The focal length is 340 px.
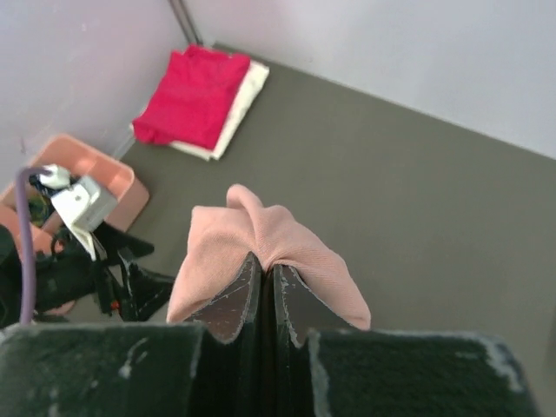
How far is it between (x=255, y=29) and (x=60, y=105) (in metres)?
0.440

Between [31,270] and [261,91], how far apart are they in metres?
0.604

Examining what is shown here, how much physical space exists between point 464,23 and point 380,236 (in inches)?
14.05

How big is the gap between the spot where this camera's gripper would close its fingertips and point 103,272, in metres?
0.278

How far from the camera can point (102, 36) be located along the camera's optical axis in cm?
69.2

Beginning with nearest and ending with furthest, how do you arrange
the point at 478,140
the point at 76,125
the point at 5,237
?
the point at 5,237
the point at 478,140
the point at 76,125

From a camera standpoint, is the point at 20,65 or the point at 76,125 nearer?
the point at 20,65

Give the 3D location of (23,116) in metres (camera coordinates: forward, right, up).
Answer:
(0.633, -0.480, 0.178)

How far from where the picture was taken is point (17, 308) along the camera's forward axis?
309 millimetres

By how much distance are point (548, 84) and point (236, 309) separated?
64.3 cm

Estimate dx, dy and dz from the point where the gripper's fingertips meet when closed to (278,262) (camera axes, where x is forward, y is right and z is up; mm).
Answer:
(-24, 4, 1)

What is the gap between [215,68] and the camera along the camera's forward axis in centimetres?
74.5

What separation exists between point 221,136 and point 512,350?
2.066 ft

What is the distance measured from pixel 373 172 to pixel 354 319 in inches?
21.76

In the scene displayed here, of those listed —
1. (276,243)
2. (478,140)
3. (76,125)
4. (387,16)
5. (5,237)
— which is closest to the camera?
(276,243)

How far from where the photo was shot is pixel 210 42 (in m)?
0.873

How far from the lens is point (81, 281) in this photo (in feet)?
1.135

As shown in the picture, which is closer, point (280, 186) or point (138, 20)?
point (280, 186)

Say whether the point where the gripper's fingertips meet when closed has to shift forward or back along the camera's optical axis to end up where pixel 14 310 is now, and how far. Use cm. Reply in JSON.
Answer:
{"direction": "forward", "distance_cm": 15.8}

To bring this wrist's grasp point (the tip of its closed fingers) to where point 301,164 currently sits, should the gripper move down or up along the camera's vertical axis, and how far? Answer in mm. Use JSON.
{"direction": "up", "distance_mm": 114}

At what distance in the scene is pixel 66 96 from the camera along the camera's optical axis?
68.4 centimetres

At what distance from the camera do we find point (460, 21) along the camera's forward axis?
0.506 meters

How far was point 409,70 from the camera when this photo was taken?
2.054 ft

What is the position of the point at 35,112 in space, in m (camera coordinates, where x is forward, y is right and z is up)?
(0.649, -0.468, 0.191)

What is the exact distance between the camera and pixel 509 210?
1.946 ft

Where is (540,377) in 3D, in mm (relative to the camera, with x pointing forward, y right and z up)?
(494, 385, -243)
